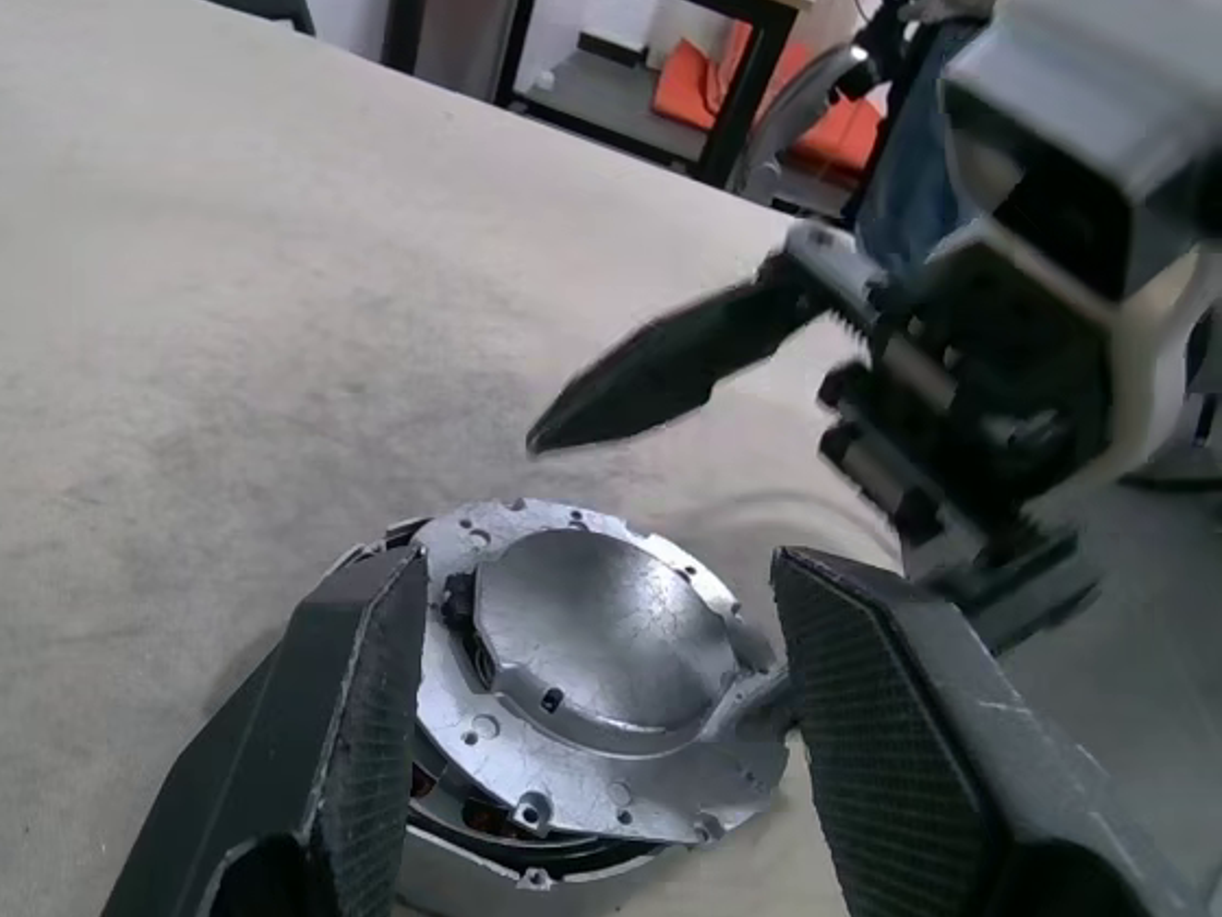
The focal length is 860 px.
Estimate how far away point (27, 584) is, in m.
0.185
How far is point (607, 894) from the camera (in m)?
0.152
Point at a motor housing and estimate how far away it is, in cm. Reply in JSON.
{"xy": [481, 846], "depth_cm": 14.0}
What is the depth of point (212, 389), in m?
0.253
